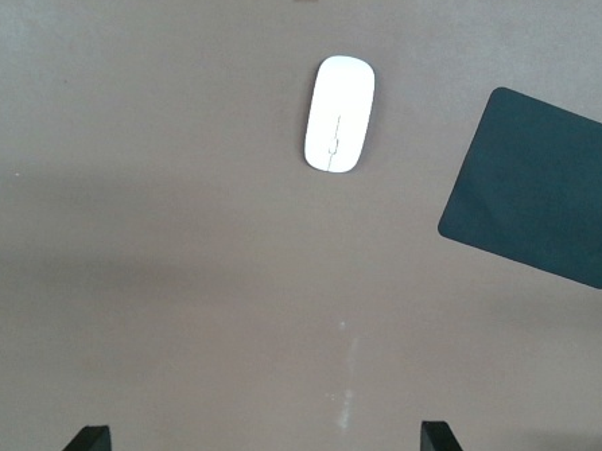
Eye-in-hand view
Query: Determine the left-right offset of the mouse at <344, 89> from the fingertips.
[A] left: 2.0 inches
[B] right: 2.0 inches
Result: B
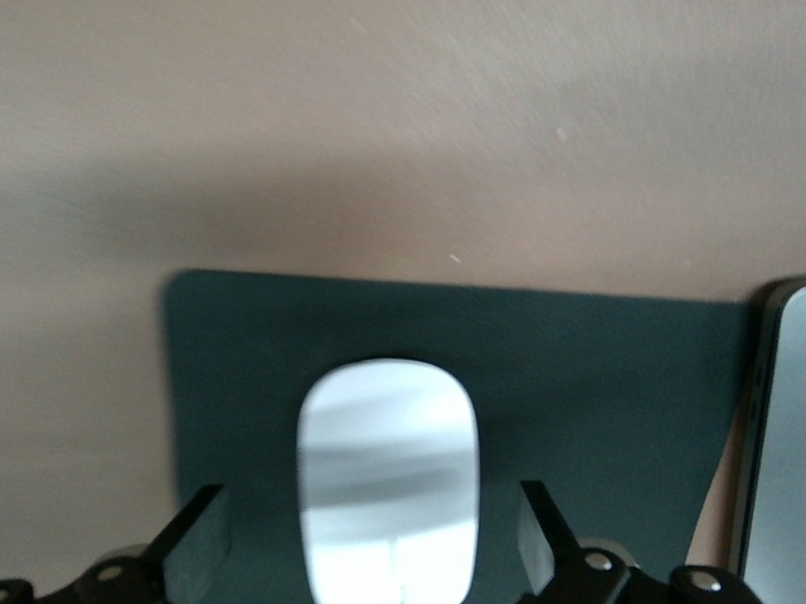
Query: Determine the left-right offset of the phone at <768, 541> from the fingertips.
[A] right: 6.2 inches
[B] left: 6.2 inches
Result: A
